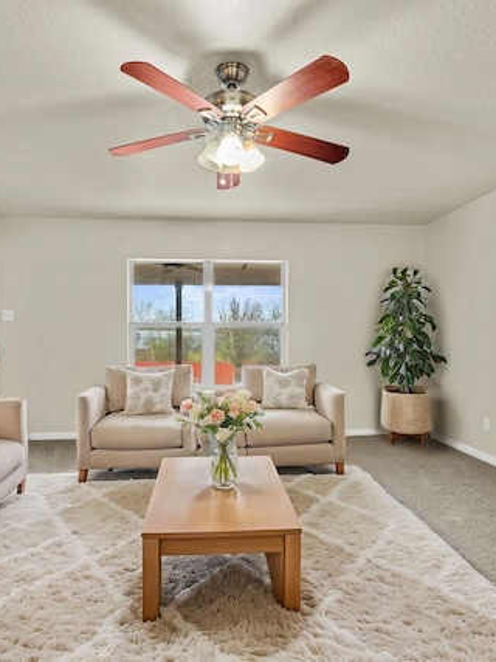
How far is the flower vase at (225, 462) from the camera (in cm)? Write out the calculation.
Edges: (215, 436), (217, 489)
Actual size ≈ 29.2 cm
Size in pixels = √((217 − 215)² + (489 − 436)²) = 53 px
Focal length ≈ 480 px
Distance = focal length × actual size ÷ size in pixels = 480 × 29.2 ÷ 53 = 264.5 cm
